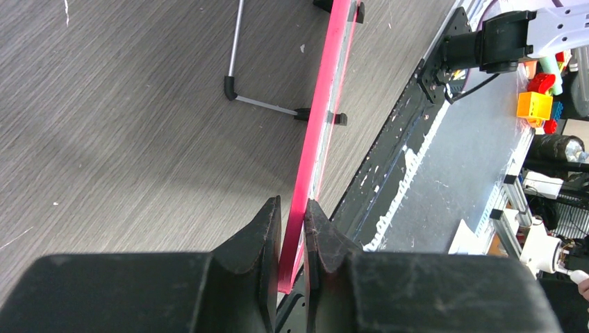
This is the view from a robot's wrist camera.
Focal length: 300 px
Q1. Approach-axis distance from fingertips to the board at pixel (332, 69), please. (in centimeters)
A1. 2.7

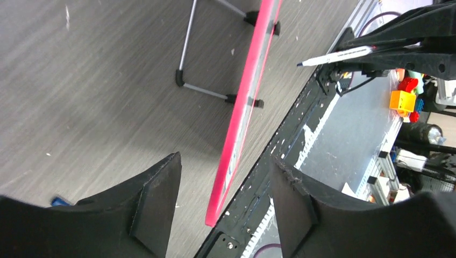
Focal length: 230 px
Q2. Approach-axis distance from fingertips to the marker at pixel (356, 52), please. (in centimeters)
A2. 15.0

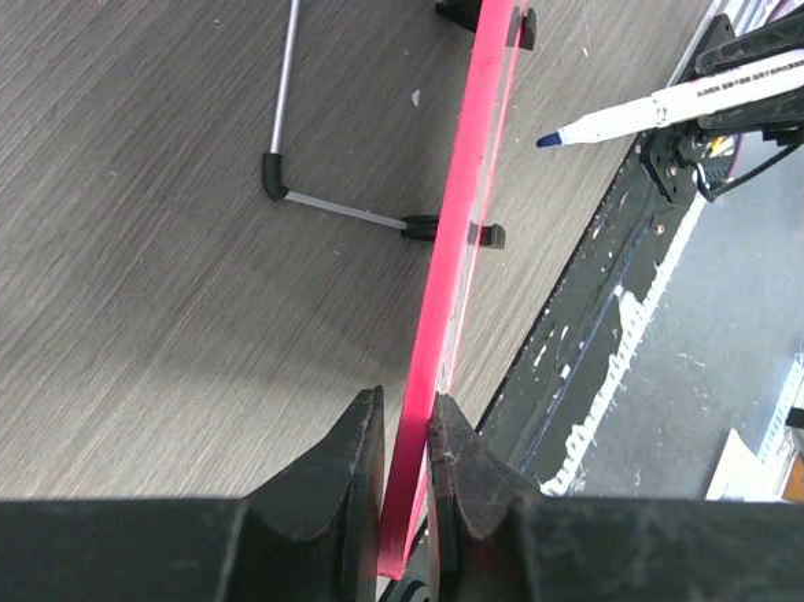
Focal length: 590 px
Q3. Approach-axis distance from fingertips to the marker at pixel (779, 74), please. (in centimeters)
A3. 7.4

